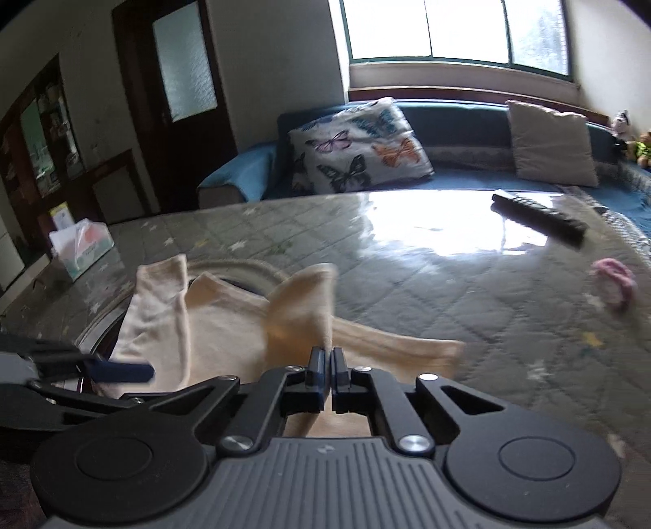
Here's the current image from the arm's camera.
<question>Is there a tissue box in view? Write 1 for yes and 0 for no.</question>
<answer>1</answer>
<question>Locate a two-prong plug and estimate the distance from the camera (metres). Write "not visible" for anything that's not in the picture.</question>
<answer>not visible</answer>
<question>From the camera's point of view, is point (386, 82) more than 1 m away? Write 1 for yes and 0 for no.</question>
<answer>1</answer>
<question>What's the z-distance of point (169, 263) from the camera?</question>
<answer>0.388 m</answer>
